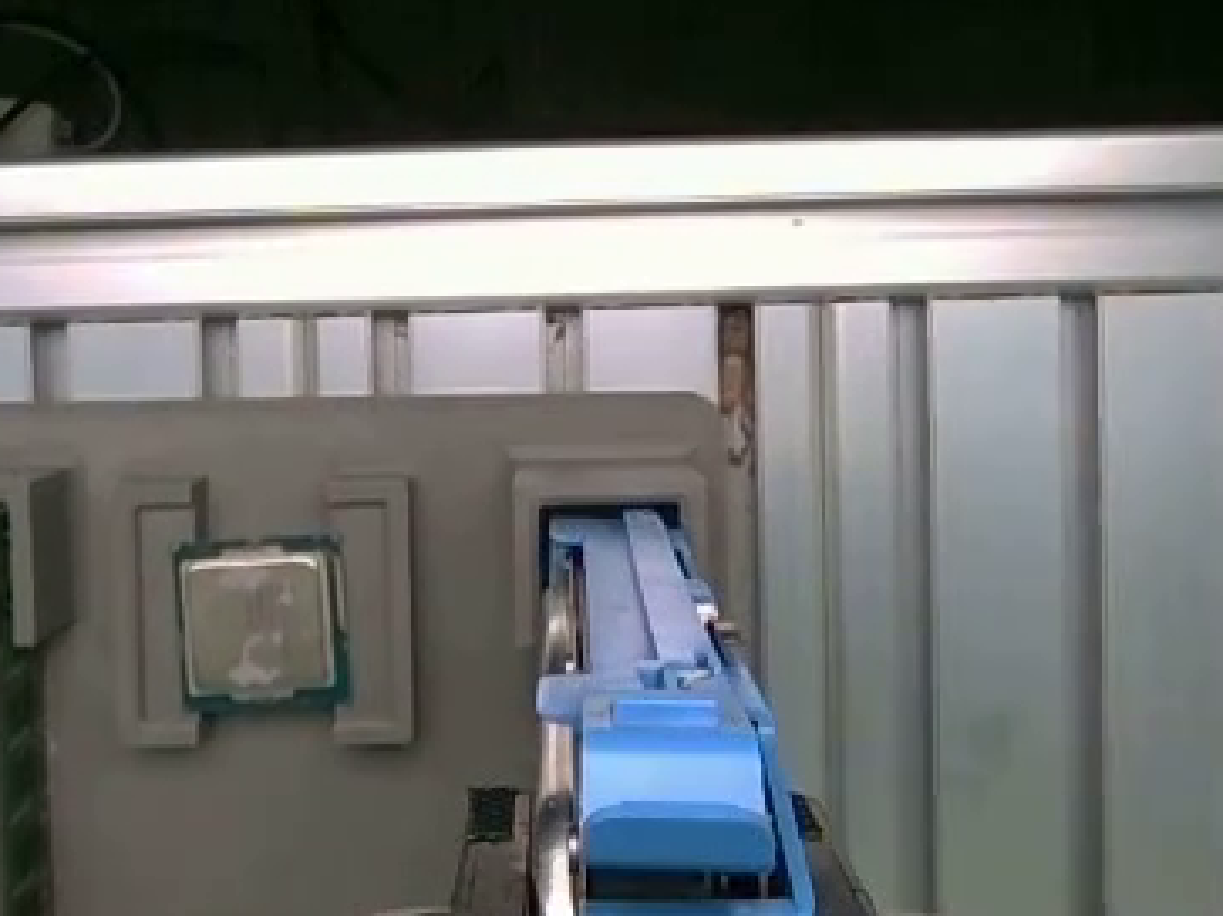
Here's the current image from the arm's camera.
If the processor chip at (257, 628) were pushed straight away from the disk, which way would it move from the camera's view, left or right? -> left
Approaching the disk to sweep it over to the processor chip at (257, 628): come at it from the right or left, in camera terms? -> right
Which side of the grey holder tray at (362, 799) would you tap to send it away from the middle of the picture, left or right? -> right
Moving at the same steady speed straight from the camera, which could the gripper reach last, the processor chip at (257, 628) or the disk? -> the processor chip
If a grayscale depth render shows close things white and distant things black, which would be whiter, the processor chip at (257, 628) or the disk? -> the disk
